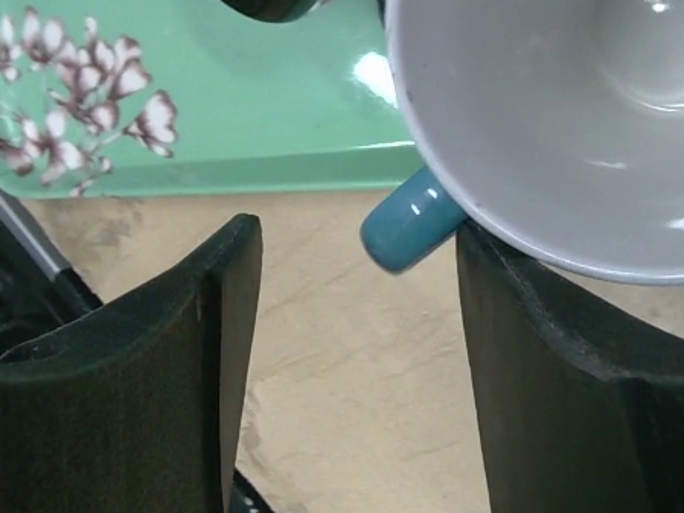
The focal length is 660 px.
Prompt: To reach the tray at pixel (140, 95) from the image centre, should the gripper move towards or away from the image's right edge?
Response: away from

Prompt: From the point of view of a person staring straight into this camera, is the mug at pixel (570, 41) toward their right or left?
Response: left

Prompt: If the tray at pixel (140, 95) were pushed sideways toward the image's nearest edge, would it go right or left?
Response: left

